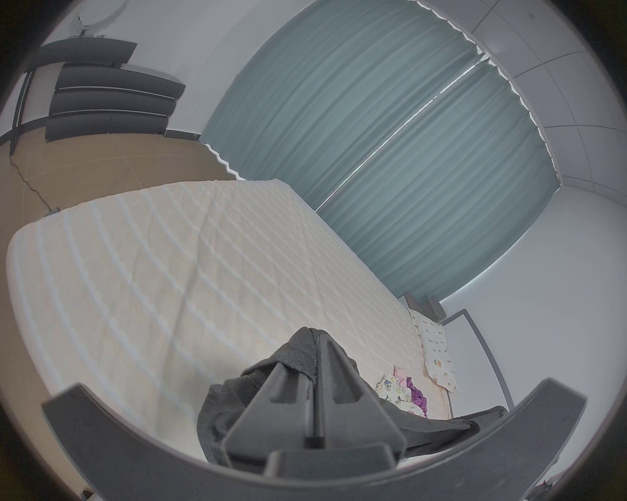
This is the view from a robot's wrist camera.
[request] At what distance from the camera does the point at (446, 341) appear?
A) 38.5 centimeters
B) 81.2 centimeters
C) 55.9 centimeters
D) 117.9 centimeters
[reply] D
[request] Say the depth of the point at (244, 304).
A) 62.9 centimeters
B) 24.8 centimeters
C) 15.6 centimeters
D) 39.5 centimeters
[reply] D
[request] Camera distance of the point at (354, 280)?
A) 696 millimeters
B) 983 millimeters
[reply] B
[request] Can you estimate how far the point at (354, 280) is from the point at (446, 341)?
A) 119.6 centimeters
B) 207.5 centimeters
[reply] A
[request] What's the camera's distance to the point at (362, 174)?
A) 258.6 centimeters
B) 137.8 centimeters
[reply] B
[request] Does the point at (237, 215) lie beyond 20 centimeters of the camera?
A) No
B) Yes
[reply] B
